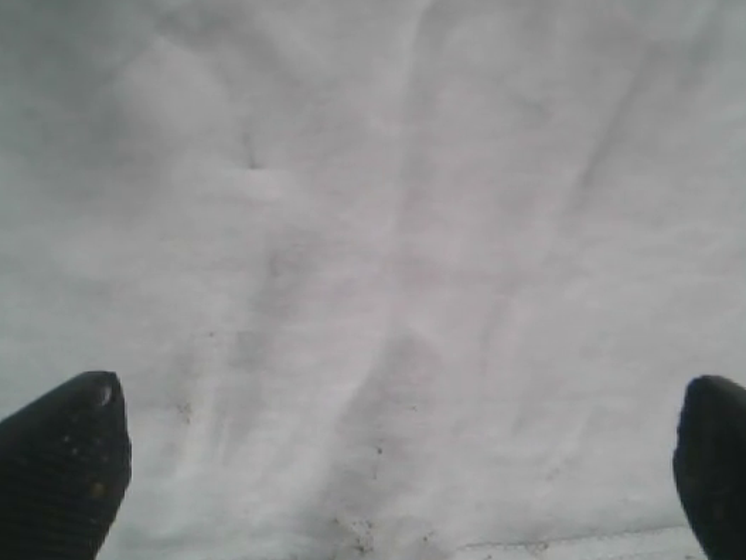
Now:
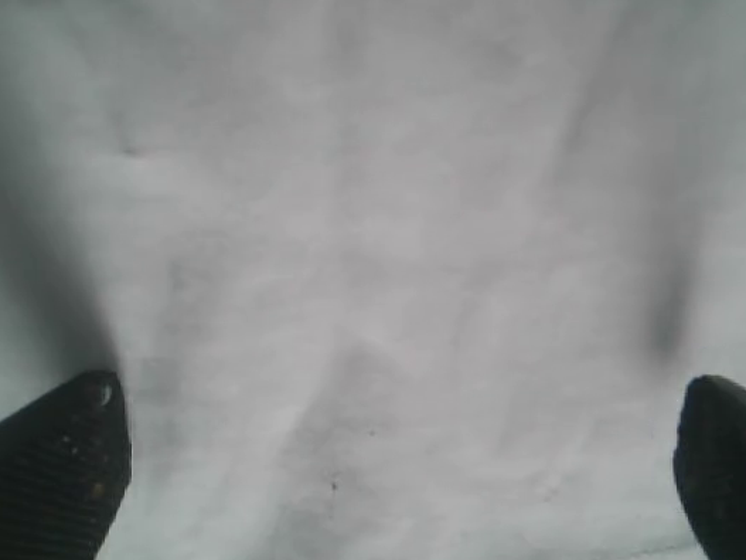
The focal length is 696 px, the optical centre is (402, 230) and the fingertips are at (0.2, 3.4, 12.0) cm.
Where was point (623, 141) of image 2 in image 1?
[630, 180]
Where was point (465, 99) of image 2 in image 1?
[507, 140]
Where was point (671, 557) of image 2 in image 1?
[649, 537]
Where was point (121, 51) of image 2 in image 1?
[254, 86]
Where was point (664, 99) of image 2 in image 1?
[664, 150]
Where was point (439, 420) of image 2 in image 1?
[469, 401]
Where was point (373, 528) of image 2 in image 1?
[407, 490]
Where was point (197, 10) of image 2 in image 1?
[314, 58]
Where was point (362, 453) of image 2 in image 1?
[405, 424]
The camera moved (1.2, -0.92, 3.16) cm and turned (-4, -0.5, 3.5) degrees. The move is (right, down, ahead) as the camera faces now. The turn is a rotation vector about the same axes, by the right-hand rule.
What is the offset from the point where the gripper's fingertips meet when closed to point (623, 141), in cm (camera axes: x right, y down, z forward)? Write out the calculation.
Match in image 1: (630, 180)
Lens distortion: small
Without the rotation = (630, 180) rotated by (4, 0.5, -3.5) degrees = (634, 116)
Shift in y = 116 - 141 = -25 px
Pixels from centre = 116 - 230 = -114 px
Depth = (focal length * move down - pixels from centre * move ahead) / shift = (696 * (-0.92) - (-114) * 3.16) / (-25) = (-640.32 - (-360.24)) / (-25) = -280.08 / (-25) = 11.2 cm
Right of the camera = (x - centre x) * depth / focal length = (623 - 402) * 11.2 / 696 = 3.6 cm
Down from the camera = (y - centre y) * depth / focal length = (141 - 230) * 11.2 / 696 = -1.4 cm
From the fingertips = (right, down, depth) - fingertips = (3.6, -1.4, 11.2) - (0.2, 3.4, 12.0) = (3.4, -4.8, -0.8) cm
Between the fingers? no
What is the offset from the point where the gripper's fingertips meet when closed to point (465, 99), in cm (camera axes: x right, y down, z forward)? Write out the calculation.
Match in image 1: (507, 140)
Lens distortion: small
Without the rotation = (507, 140) rotated by (4, 0.5, -3.5) degrees = (507, 83)
Shift in x = 507 - 465 = 42 px
Pixels from centre = 507 - 402 = 105 px
Depth = (focal length * move right - pixels from centre * move ahead) / shift = (696 * 1.2 - 105 * 3.16) / 42 = (835.2 - 331.8) / 42 = 503.4 / 42 = 12.0 cm
Right of the camera = (x - centre x) * depth / focal length = (465 - 402) * 12.0 / 696 = 1.1 cm
Down from the camera = (y - centre y) * depth / focal length = (99 - 230) * 12.0 / 696 = -2.3 cm
From the fingertips = (right, down, depth) - fingertips = (1.1, -2.3, 12.0) - (0.2, 3.4, 12.0) = (0.9, -5.7, 0.0) cm
Between the fingers? no
